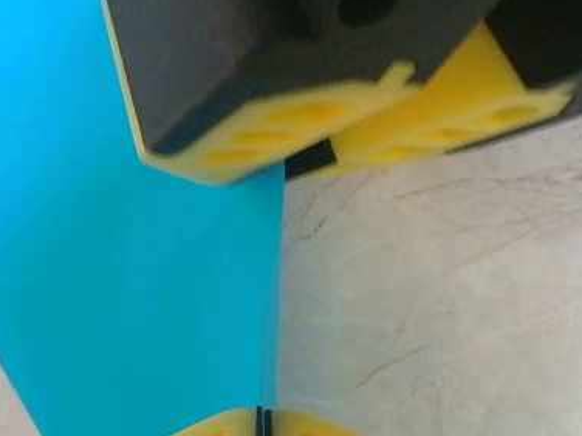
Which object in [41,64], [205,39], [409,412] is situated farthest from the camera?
[41,64]

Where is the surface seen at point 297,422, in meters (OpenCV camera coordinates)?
(0.001, 0.028, 0.084)

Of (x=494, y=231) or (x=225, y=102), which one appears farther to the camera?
(x=494, y=231)

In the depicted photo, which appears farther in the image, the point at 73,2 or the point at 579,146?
the point at 73,2

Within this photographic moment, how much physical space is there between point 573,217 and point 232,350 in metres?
0.08

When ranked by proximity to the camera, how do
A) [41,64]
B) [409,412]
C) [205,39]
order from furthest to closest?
1. [41,64]
2. [409,412]
3. [205,39]

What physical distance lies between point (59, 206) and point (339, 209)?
0.07 m

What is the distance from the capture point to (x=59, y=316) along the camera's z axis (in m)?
0.15

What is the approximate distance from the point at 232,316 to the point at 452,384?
0.05 metres

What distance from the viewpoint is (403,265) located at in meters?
0.14

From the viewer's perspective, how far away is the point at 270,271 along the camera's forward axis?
0.462ft

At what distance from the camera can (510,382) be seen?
0.13 meters

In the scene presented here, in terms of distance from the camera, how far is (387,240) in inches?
5.54

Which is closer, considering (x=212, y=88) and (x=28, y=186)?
(x=212, y=88)

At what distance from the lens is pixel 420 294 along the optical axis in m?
0.14

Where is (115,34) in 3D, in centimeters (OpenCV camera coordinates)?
(-2.7, -2.8, 9.2)

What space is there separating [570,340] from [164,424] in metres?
0.09

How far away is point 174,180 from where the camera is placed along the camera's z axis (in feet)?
0.48

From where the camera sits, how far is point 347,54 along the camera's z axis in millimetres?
61

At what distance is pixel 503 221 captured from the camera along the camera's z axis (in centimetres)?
13.7

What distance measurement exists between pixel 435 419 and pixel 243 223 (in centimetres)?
6.1

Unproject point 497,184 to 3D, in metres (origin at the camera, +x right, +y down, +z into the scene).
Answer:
(0.046, -0.007, 0.139)

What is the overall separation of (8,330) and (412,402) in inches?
3.93
